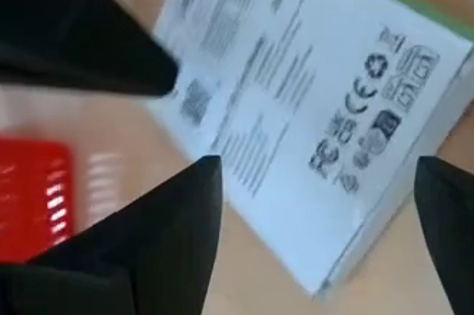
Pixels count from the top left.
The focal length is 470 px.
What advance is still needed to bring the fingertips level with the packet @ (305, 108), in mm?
46 millimeters
